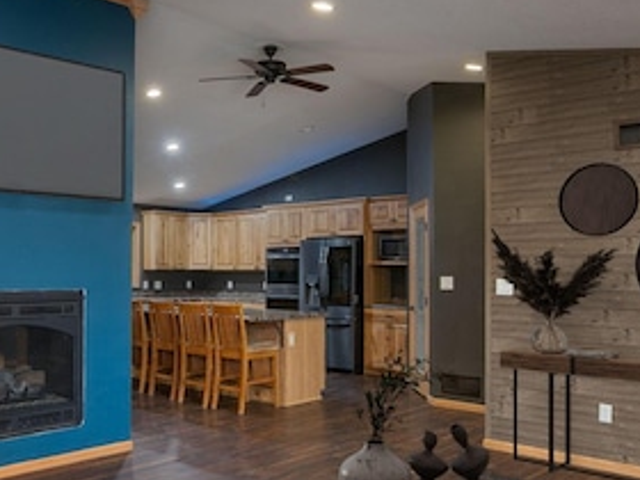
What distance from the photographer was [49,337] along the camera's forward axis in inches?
169

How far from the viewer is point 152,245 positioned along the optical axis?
401 inches

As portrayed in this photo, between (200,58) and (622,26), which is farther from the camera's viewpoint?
(200,58)

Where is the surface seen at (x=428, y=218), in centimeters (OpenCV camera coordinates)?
(97, -19, 694)

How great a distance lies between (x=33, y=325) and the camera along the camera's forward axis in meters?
4.18

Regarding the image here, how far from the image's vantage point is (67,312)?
433 centimetres

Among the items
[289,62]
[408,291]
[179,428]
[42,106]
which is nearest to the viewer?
[42,106]

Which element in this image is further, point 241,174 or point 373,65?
point 241,174

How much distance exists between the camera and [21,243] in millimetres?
4136

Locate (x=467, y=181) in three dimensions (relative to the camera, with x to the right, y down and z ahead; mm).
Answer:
(1279, -511, 6766)

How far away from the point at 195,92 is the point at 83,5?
231 centimetres

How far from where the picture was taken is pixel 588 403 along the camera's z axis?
16.0 feet

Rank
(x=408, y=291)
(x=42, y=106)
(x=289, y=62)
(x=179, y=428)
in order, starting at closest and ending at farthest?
(x=42, y=106)
(x=179, y=428)
(x=289, y=62)
(x=408, y=291)

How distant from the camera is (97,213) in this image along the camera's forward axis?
4.56m

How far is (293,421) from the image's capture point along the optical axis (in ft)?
18.8

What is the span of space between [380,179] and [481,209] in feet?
8.71

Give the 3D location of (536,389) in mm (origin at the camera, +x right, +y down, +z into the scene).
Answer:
(1419, 1018, 5061)

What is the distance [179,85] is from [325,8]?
95.6 inches

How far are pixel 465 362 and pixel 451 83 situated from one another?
2541 millimetres

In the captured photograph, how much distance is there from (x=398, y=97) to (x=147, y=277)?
473cm

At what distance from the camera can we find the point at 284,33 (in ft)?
16.9

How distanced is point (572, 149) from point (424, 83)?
224 centimetres
